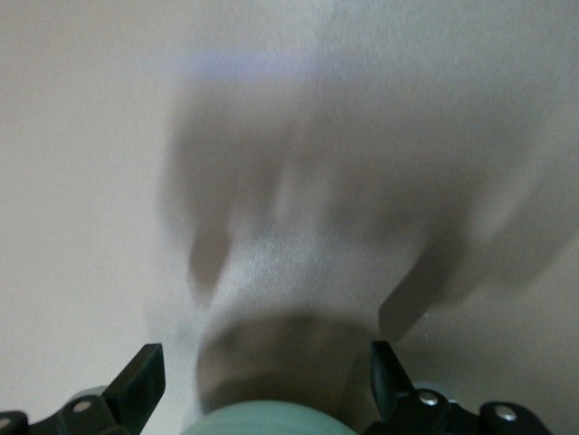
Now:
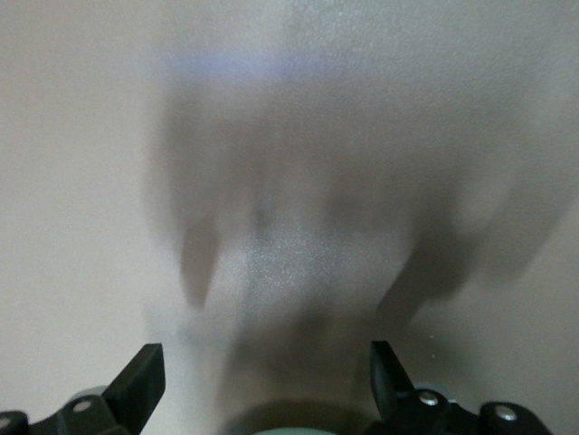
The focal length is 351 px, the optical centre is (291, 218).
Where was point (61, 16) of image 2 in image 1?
out of view
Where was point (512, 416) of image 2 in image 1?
on the gripper
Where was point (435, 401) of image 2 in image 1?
on the gripper
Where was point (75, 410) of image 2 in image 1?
on the gripper
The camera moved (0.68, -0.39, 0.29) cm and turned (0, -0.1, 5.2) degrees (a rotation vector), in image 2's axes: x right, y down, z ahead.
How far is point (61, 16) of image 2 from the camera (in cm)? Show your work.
Same point in image 1: out of view, so can't triangulate
Estimated depth ≈ 12.0 cm
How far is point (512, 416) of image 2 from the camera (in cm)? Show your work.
Same point in image 1: it moves with the camera, so can't triangulate
Estimated depth ≈ 9.2 cm
